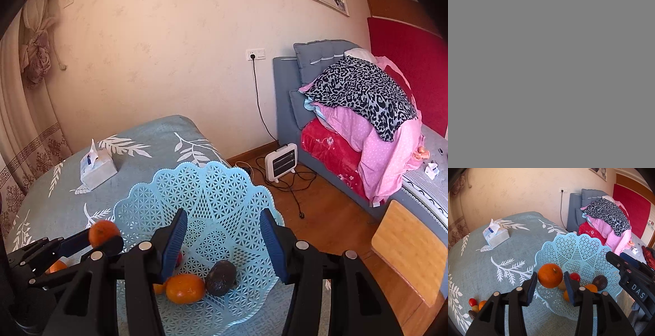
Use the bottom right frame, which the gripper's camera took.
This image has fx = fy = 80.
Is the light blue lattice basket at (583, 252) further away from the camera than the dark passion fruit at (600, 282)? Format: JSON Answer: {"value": true}
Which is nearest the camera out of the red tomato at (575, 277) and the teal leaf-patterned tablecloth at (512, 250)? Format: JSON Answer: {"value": "red tomato"}
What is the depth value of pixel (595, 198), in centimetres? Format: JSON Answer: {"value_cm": 112.6}
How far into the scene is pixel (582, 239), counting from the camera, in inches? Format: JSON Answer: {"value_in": 8.6}
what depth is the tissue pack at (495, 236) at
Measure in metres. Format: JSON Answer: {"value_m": 0.238}
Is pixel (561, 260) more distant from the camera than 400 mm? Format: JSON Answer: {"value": false}
